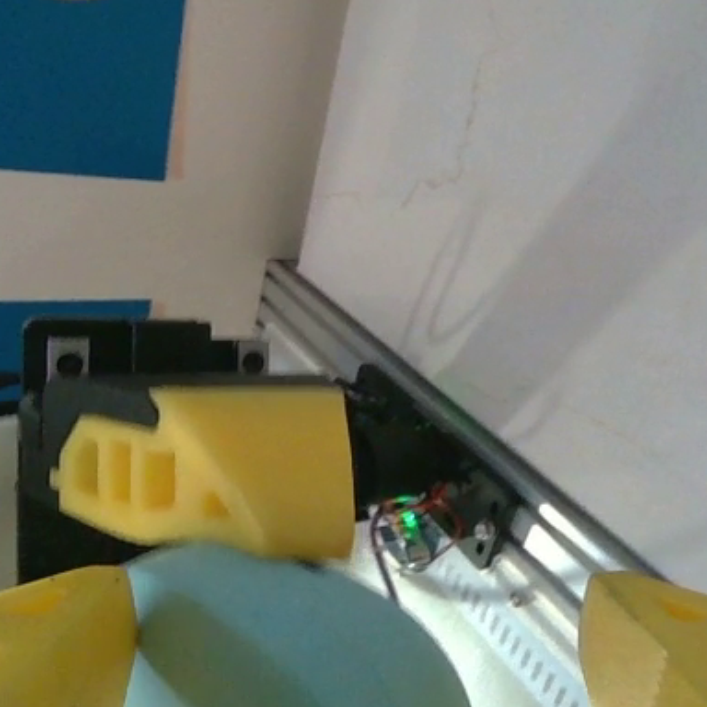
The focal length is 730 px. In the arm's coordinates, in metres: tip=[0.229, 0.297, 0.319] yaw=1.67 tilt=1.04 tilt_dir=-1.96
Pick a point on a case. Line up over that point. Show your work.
Case: pixel (297, 693)
Where the gripper would land: (358, 601)
Gap right in the picture ≈ 0.006 m (as if seen from straight overhead; perspective puts the point's pixel left of the landing spot)
Gap up in the picture ≈ -0.007 m
Picture right, in the arm's axes = (cos(yaw), sin(yaw)) = (cos(1.67), sin(1.67)) = (-0.099, 0.995)
Picture up, in the arm's axes = (-sin(yaw), cos(yaw)) = (-0.995, -0.099)
Move = gap right · picture right + gap up · picture up = 0.006 · (-0.099, 0.995) + (-0.007) · (-0.995, -0.099) = (0.006, 0.007) m
Goal = tip + move = (0.229, 0.297) + (0.006, 0.007) = (0.235, 0.304) m
Distance to move = √(0.006² + 0.007²) = 0.009 m
Lined up already (within 0.02 m)? 0.009 < 0.02, so yes
